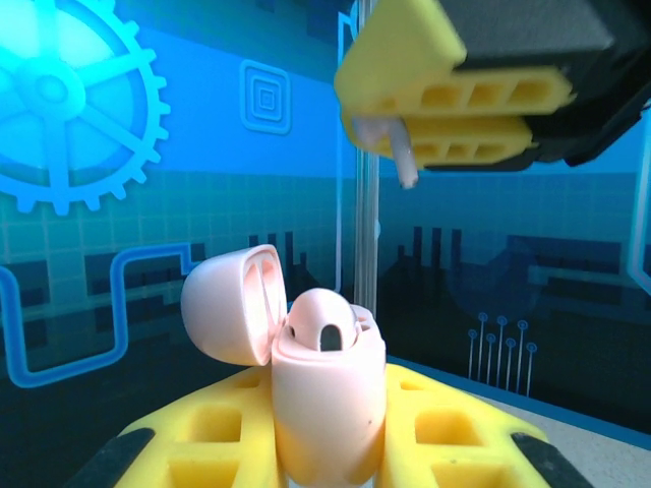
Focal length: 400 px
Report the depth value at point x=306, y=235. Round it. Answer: 80 centimeters
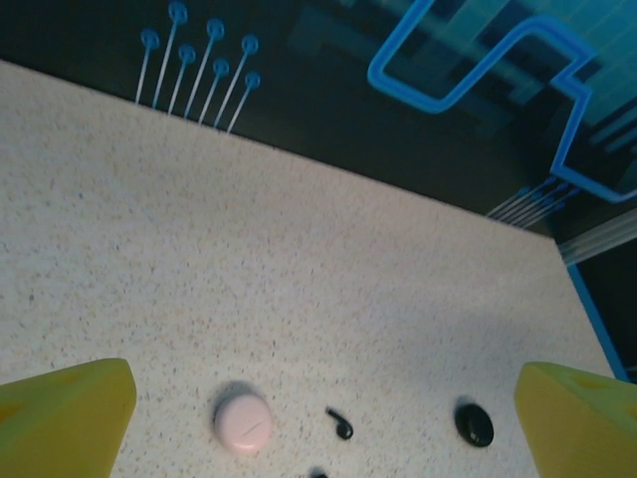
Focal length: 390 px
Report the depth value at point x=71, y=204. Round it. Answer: 36 centimeters
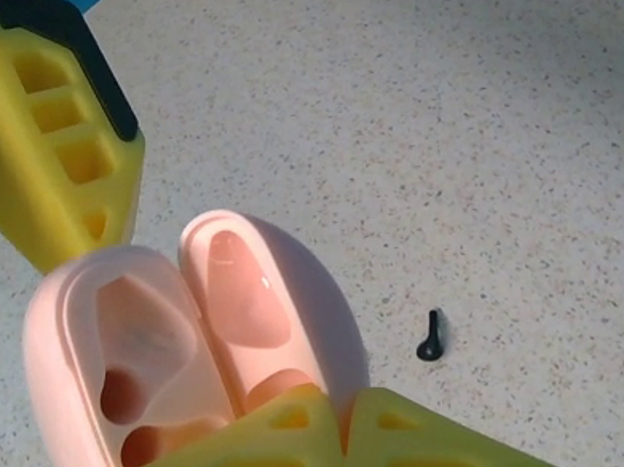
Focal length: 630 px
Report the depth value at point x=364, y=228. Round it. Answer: 44 centimeters
